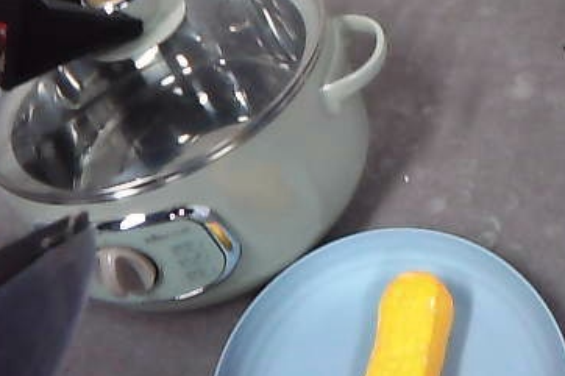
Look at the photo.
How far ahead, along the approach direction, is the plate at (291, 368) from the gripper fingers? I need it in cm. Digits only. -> 21.9
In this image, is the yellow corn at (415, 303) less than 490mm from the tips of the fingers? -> yes
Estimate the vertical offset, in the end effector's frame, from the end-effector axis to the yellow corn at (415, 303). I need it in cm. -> down 17.9
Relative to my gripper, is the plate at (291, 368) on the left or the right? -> left
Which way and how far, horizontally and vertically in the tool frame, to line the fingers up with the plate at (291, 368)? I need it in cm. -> left 3.1; down 23.4
